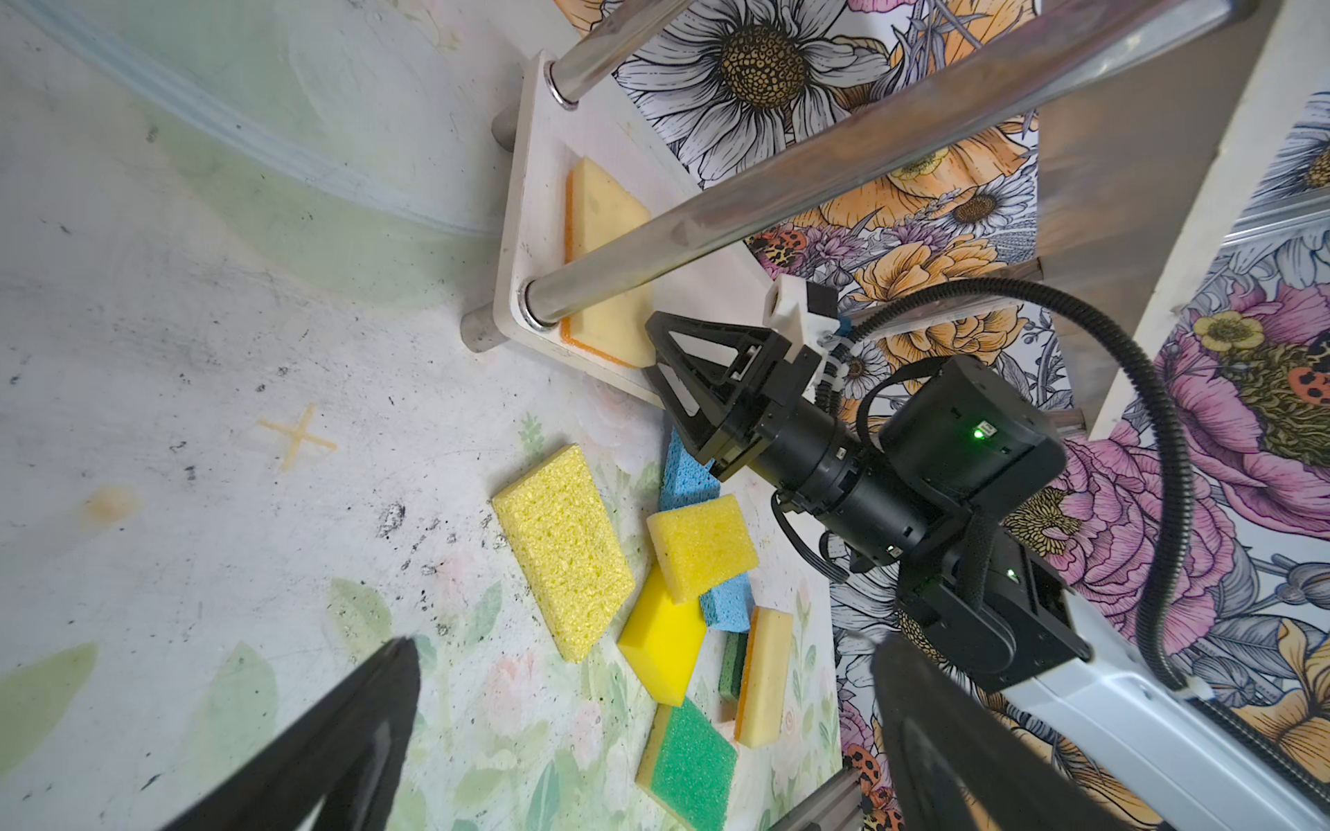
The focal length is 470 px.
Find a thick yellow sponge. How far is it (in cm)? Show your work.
Position in the image: (551, 509)
Edge pixels: (533, 469), (603, 634)
Size in pixels = √((603 - 533)² + (634 - 469)²) = 179 px
Actual size ≈ 12.4 cm
Distance = focal length × actual size / size in pixels = 470 × 12.4 / 179 = 32.6 cm
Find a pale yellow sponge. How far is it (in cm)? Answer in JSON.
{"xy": [607, 327], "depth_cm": 28.4}
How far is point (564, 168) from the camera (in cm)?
31.0
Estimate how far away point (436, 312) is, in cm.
29.0
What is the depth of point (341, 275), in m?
0.249
